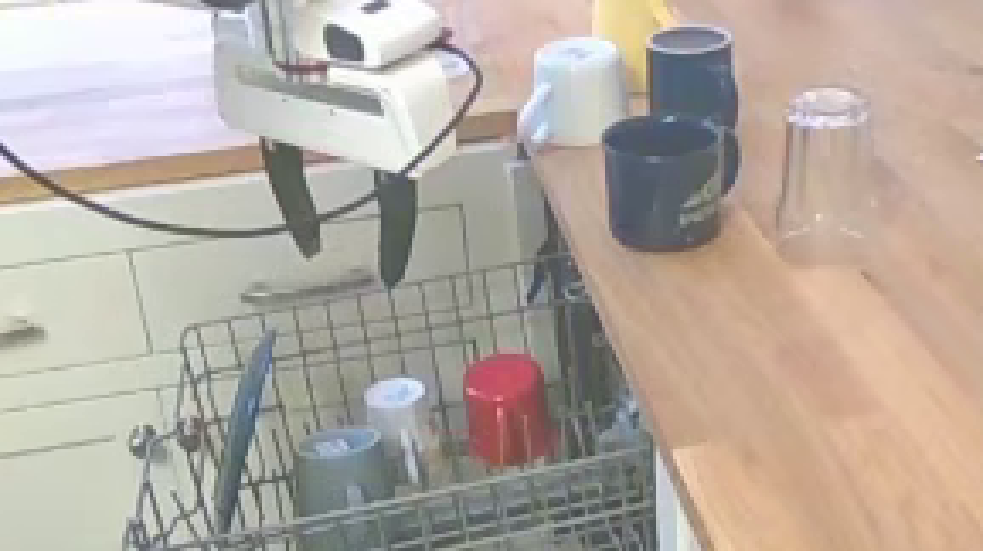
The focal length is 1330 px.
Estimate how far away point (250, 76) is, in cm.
93.6
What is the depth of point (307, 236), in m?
0.98
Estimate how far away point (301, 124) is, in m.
0.92
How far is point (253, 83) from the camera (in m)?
0.93
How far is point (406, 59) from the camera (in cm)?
85.6
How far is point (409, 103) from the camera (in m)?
0.85
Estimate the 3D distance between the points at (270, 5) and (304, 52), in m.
0.04
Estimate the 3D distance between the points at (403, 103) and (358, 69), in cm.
3.6
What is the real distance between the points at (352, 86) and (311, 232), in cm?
15.9
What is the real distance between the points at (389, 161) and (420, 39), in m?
0.09
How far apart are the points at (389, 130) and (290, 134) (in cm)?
10.0
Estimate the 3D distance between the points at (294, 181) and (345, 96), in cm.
11.2
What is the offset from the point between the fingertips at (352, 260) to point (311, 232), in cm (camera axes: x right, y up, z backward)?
-3.3, 1.9, -1.6
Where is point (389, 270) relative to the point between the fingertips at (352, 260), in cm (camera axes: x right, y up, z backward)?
3.3, -0.4, 3.9
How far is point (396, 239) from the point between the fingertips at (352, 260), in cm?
6.2
